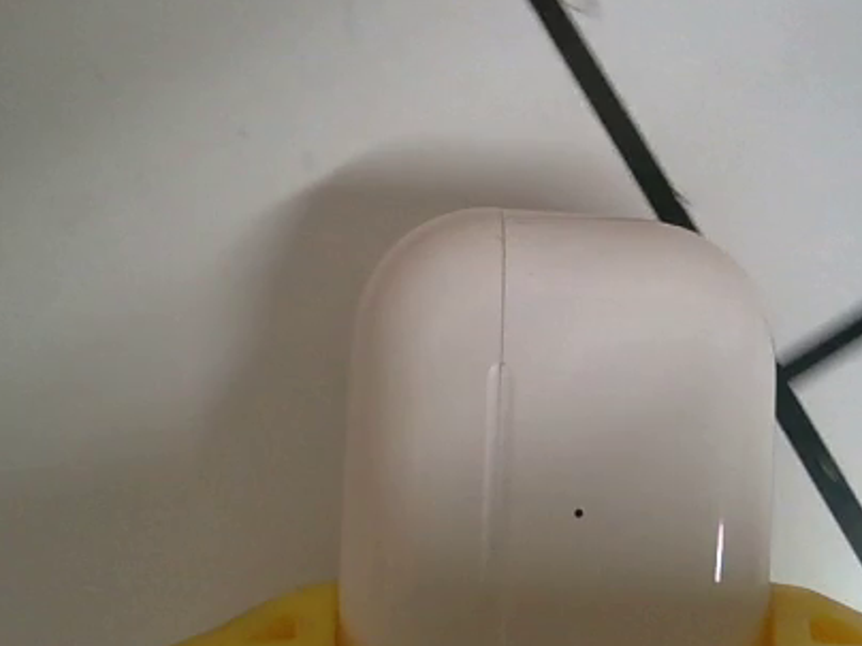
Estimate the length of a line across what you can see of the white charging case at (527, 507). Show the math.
Real span ≈ 4.1 cm
Edge pixels: (345, 501), (770, 516)
Span in the image = √((770 − 345)² + (516 − 501)²) = 425 px
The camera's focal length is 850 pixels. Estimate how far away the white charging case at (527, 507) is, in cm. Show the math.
Depth = focal length × real span ÷ span in the image = 850 × 4.1 ÷ 425 = 8.2 cm
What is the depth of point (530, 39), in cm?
10.9
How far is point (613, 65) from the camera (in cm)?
11.0
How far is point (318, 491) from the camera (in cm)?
10.2
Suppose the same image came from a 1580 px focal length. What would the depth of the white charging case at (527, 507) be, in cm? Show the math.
Depth = focal length × real span ÷ span in the image = 1580 × 4.1 ÷ 425 = 15.2 cm
